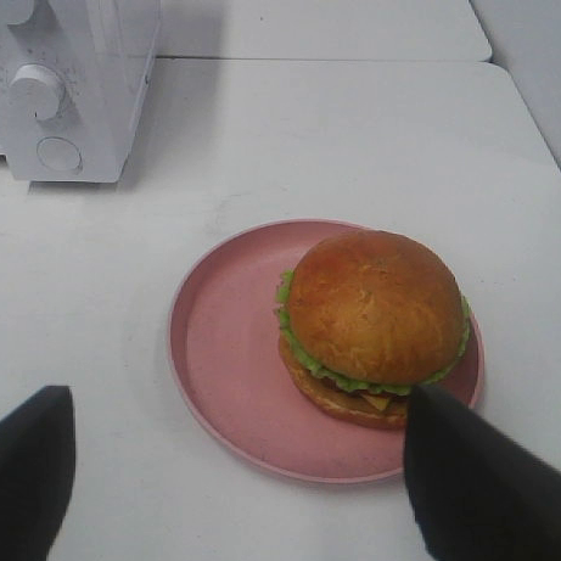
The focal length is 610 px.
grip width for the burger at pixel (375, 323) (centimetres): 10.5
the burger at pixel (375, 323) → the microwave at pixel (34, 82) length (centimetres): 29.6
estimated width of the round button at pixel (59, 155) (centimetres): 3.4
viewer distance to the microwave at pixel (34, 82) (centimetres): 44.0
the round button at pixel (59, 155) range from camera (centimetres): 50.7
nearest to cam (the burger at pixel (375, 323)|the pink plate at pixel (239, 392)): burger
